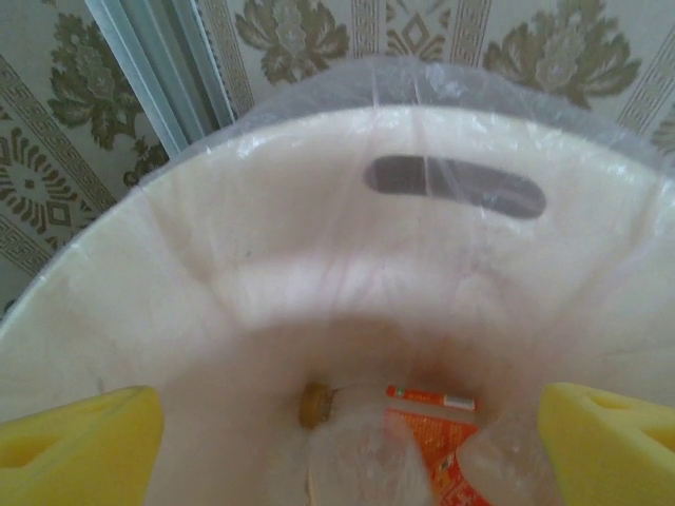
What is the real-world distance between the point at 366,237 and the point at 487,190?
3.04 inches

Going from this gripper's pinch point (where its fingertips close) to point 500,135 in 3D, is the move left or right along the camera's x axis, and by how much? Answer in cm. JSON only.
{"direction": "right", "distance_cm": 6.7}

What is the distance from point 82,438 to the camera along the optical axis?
6.8 cm

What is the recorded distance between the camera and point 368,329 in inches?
13.19

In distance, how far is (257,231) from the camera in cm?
21.4

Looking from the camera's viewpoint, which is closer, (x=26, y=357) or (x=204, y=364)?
(x=26, y=357)

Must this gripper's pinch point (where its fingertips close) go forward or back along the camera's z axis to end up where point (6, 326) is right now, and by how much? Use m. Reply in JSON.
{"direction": "forward", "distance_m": 0.039}

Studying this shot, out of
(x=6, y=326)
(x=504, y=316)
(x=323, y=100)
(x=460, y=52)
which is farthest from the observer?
(x=504, y=316)

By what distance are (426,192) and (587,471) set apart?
156mm

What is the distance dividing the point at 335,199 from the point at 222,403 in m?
0.149

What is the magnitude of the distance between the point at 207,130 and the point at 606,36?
234 millimetres

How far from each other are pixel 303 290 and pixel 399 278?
6.5cm

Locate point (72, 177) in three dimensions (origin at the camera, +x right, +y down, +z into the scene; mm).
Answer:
(-151, -43, 228)

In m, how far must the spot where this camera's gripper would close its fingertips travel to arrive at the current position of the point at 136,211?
0.120

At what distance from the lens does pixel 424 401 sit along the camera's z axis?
0.339 m

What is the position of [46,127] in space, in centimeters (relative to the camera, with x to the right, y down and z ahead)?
(-15.0, -6.5, 20.8)

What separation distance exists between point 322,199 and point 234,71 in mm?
119

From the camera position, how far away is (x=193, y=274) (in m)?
0.199

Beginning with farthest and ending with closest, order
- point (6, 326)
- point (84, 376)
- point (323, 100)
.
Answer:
point (323, 100)
point (84, 376)
point (6, 326)

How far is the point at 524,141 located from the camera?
0.567 ft

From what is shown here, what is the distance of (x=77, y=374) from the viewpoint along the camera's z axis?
15.5 cm

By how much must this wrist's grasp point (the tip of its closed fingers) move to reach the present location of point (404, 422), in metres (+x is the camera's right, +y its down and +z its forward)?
(0.049, 0.100, 0.232)

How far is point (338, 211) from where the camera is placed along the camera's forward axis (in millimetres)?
226

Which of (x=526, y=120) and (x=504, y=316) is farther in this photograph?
(x=504, y=316)

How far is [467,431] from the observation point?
312 millimetres

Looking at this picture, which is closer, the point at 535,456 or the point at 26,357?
the point at 26,357

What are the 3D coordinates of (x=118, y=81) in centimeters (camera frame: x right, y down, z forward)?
(-13.1, -10.1, 24.0)
